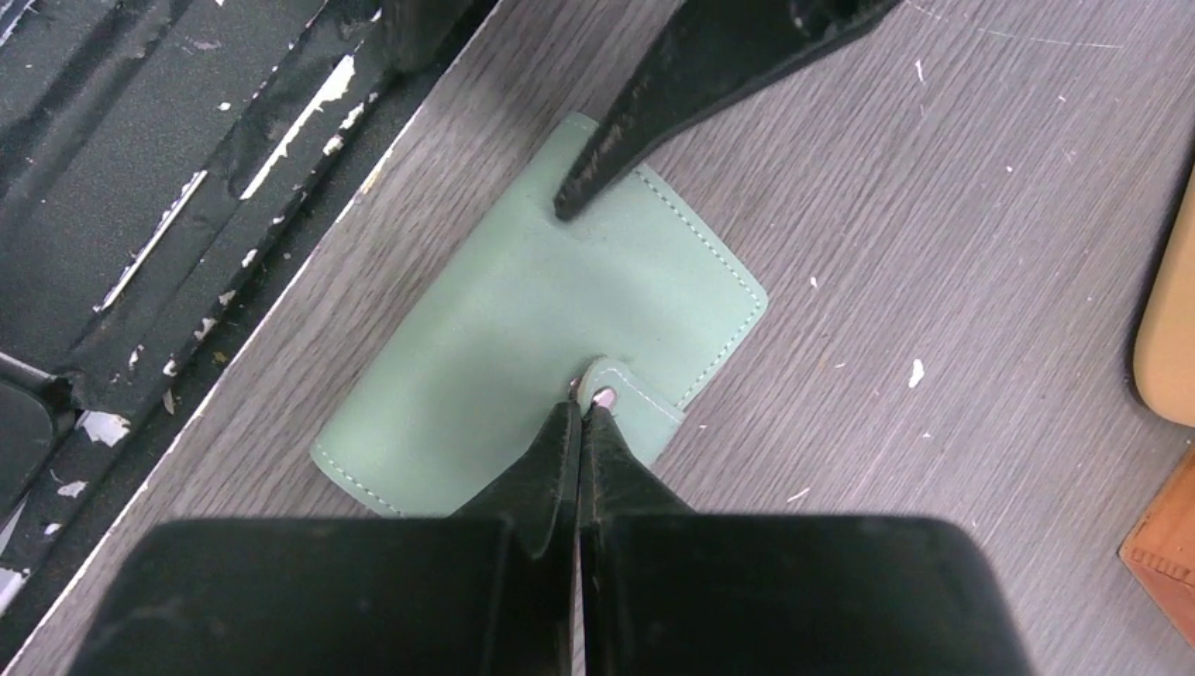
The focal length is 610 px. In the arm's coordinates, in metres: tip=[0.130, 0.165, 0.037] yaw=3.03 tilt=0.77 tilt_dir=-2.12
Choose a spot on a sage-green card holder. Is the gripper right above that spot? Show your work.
Sage-green card holder: at (616, 292)
Going straight down, the gripper lands at: (540, 390)
Offset right in the picture ≈ 0.013 m
Offset up in the picture ≈ 0.031 m
Picture right, in the arm's axes = (cos(yaw), sin(yaw)) = (cos(3.03), sin(3.03)) = (-0.994, 0.111)
Picture up, in the arm's axes = (-sin(yaw), cos(yaw)) = (-0.111, -0.994)
Move = offset right * picture right + offset up * picture up = 0.013 * (-0.994, 0.111) + 0.031 * (-0.111, -0.994) = (-0.016, -0.029) m
Target = tip + move = (0.130, 0.165) + (-0.016, -0.029) = (0.114, 0.136) m
Length of the move = sqrt((-0.016)^2 + (-0.029)^2) = 0.033 m
Lined up (within 0.02 m)? 0.033 >= 0.02, so no
